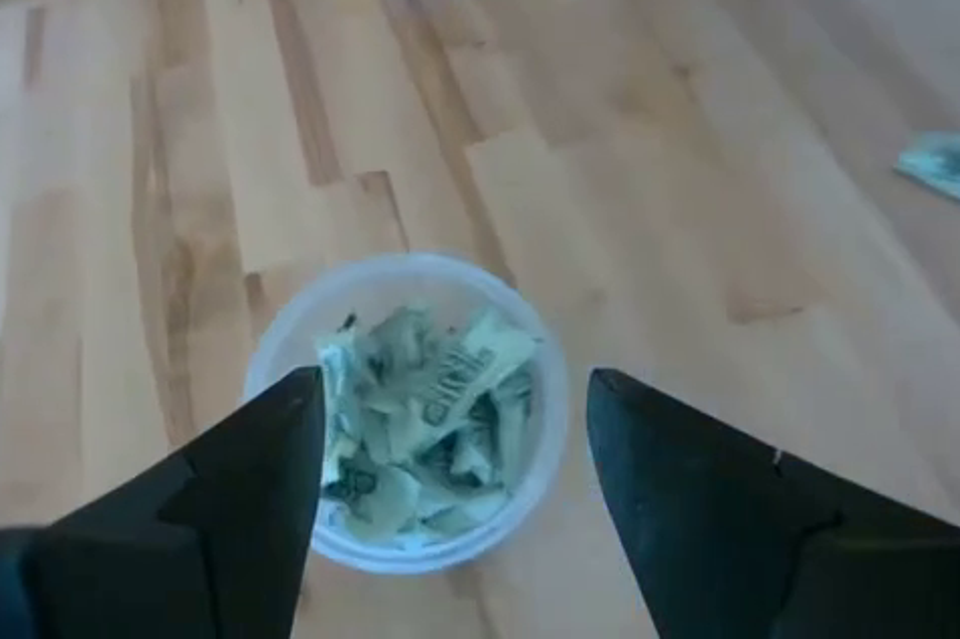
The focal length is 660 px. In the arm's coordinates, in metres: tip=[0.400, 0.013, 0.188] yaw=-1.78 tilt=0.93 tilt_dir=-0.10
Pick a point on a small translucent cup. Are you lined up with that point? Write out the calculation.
Small translucent cup: pixel (404, 408)
Going straight down, the gripper lands at: (483, 527)
Offset right in the image ~ -0.023 m
Offset up in the image ~ 0.039 m
Image right, in the arm's axes = (cos(yaw), sin(yaw)) = (cos(-1.78), sin(-1.78)) = (-0.208, -0.978)
Image up, in the arm's axes = (-sin(yaw), cos(yaw)) = (0.978, -0.208)
Move = offset right * image right + offset up * image up = -0.023 * (-0.208, -0.978) + 0.039 * (0.978, -0.208) = (0.043, 0.014) m
New position = tip + move = (0.400, 0.013) + (0.043, 0.014) = (0.443, 0.027) m
Distance to move = sqrt(0.043**2 + 0.014**2) = 0.045 m
Lined up (within 0.02 m)? 0.045 >= 0.02, so no
